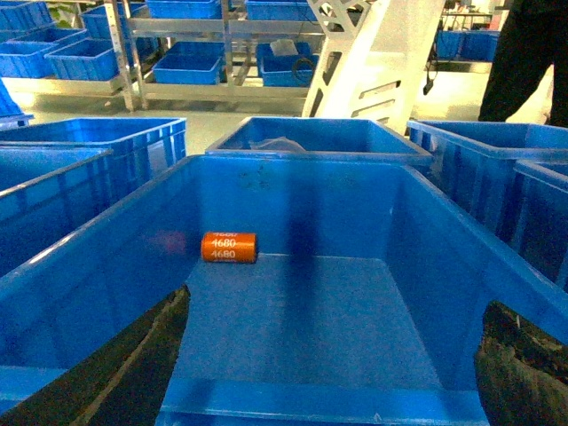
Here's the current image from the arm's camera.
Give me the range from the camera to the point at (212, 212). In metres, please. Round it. The camera is 0.55 metres from the point at (212, 212).
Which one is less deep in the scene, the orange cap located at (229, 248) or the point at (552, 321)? The point at (552, 321) is in front.
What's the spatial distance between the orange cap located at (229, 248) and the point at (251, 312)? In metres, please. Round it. About 0.12 metres, straight-line.
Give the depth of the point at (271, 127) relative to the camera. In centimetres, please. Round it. Maybe 95 centimetres.
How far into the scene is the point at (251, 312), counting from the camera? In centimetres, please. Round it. Looks like 43 centimetres.
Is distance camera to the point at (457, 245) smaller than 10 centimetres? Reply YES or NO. NO.
